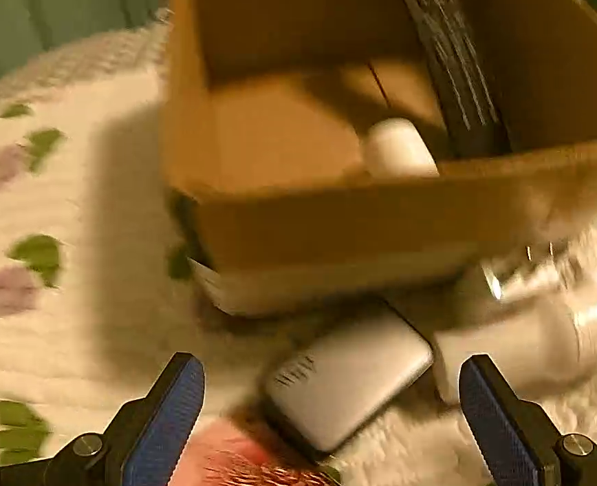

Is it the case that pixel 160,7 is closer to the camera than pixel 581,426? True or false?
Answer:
False
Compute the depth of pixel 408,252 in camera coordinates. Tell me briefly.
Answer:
Roughly 14.2 cm.
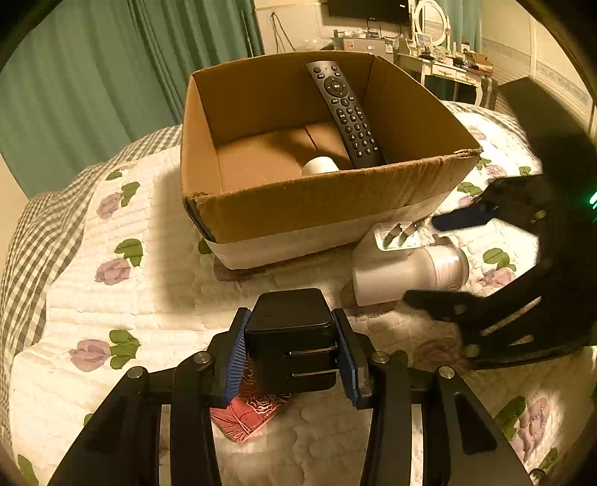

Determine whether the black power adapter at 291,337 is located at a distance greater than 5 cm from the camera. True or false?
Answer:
True
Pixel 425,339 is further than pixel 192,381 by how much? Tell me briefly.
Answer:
Looks like 8.4 cm.
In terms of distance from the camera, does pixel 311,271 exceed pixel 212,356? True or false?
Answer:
True
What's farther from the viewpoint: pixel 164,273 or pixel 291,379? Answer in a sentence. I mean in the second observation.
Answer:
Pixel 164,273 sits farther back.
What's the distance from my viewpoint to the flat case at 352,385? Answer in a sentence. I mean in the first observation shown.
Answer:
It's about 15.5 cm away.
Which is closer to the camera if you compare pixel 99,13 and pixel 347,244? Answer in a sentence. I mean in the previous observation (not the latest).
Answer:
The nearer one is pixel 347,244.
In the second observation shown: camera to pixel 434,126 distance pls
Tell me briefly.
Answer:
Looks like 14.4 cm.
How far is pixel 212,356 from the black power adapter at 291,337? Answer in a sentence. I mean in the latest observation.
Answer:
I'd say 3.5 cm.
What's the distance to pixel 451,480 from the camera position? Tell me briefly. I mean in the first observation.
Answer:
Depth: 14.2 cm.
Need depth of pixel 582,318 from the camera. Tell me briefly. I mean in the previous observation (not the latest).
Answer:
Maybe 14.5 cm.
